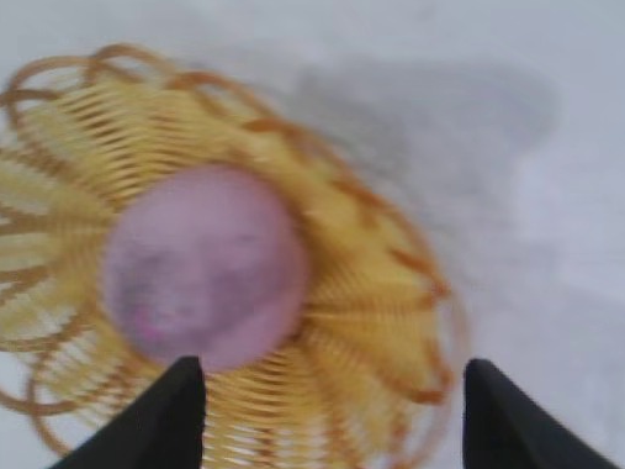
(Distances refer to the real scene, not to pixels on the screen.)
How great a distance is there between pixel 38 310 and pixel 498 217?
0.504 feet

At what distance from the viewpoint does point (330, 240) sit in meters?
0.20

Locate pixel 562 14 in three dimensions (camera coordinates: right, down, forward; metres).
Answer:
(0.081, -0.071, 0.204)

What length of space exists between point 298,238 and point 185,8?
3.62 inches

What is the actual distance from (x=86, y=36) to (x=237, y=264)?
0.368 feet

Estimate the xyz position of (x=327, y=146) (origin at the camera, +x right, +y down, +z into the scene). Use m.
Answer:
(0.005, -0.030, 0.214)

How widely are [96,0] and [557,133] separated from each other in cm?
16.5

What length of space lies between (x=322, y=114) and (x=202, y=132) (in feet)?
0.14

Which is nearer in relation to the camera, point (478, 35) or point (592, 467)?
point (592, 467)

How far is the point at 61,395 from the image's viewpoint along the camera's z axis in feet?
0.72

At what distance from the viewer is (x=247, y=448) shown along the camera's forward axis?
0.21m

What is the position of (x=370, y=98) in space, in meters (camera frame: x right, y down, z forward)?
(0.019, -0.046, 0.211)

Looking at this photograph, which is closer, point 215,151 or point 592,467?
point 592,467

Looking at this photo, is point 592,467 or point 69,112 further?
point 69,112

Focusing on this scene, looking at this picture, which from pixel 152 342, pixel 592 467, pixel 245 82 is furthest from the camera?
pixel 245 82

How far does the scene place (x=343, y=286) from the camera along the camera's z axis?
201mm

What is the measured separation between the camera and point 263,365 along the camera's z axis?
0.21 meters

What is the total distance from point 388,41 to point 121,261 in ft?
0.36

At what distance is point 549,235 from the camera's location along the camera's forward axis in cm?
20.4

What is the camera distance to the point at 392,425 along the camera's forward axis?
19.3 cm

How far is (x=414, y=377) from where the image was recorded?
0.616 ft

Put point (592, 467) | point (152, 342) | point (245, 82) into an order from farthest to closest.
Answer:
point (245, 82)
point (152, 342)
point (592, 467)

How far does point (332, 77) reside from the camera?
21.3 cm
